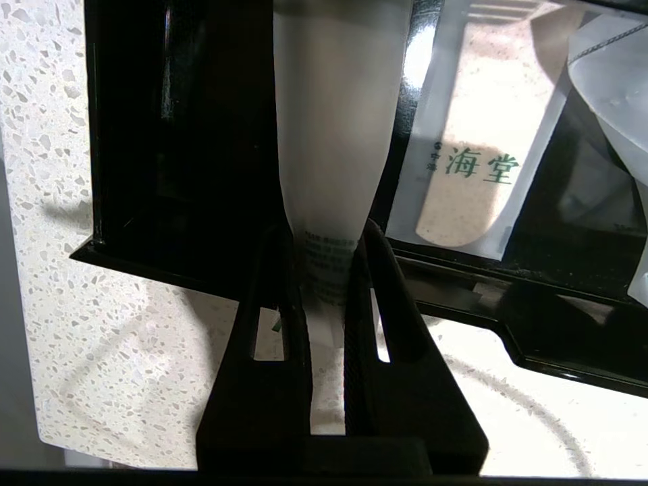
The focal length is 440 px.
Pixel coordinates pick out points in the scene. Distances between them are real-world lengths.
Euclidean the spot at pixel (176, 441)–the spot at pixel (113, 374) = 56 millimetres
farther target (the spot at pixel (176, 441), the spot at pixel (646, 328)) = The spot at pixel (176, 441)
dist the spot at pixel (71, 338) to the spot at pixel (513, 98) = 218 millimetres
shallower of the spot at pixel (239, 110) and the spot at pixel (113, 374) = The spot at pixel (239, 110)
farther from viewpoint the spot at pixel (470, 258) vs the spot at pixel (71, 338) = The spot at pixel (71, 338)
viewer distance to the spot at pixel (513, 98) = 126 millimetres
